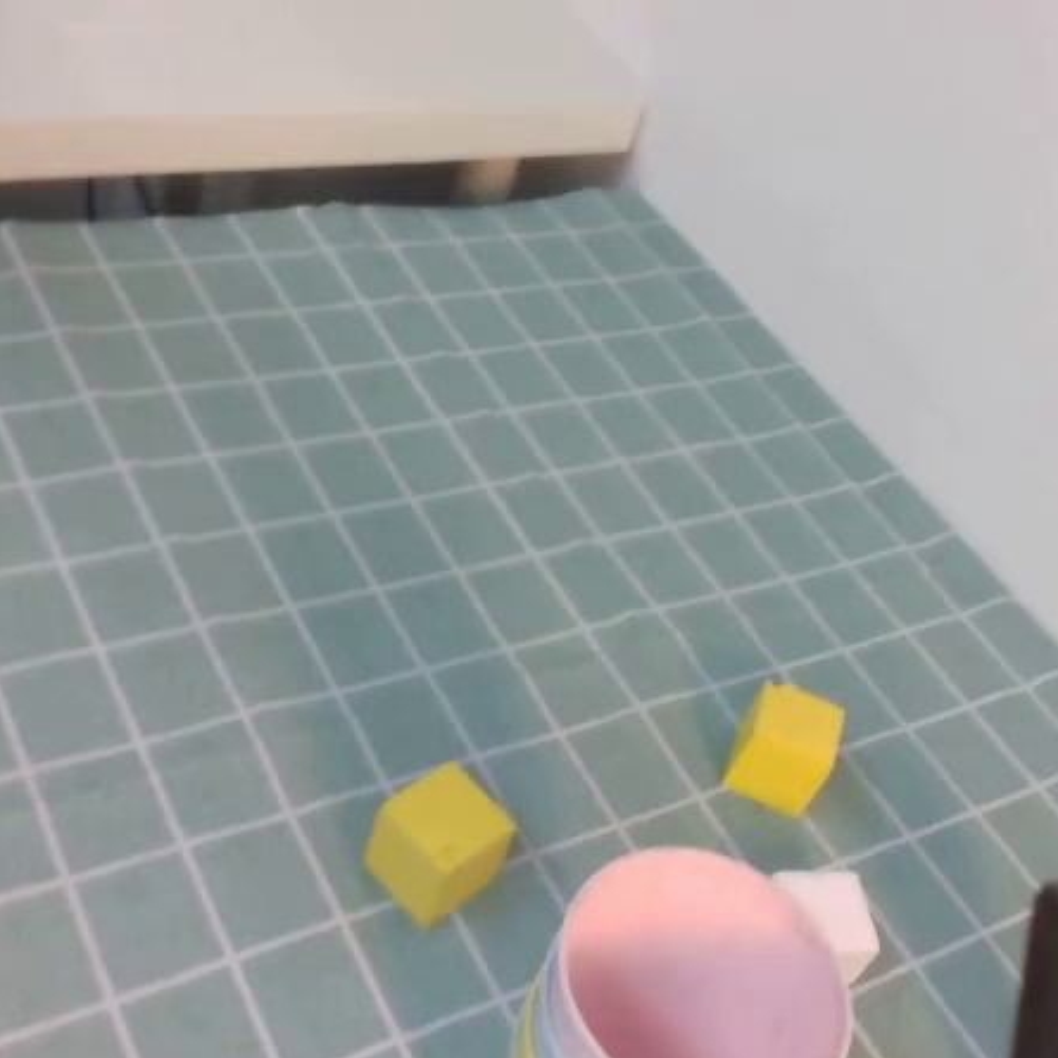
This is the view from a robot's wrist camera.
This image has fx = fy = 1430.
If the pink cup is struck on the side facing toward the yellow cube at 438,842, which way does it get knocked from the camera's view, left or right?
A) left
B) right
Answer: B)
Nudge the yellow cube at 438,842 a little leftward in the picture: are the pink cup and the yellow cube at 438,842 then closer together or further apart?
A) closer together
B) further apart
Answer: B)
